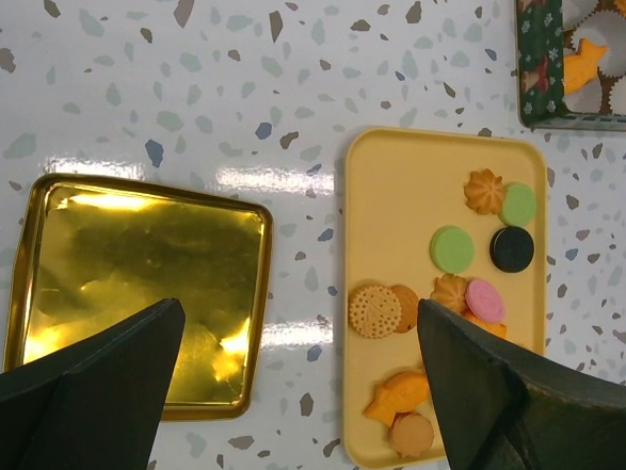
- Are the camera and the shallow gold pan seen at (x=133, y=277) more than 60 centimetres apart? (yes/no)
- no
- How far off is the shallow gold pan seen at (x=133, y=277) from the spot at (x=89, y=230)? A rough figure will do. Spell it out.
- five centimetres
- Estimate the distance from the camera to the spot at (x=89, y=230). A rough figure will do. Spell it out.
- thirty-one centimetres
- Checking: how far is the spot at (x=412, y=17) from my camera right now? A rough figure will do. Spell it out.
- thirty-nine centimetres
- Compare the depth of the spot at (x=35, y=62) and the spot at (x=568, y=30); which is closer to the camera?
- the spot at (x=35, y=62)
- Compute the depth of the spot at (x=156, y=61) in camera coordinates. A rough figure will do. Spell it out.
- thirty-three centimetres
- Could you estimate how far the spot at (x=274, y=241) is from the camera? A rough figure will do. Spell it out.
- thirty-five centimetres
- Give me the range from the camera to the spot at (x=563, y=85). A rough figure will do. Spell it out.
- thirty-seven centimetres
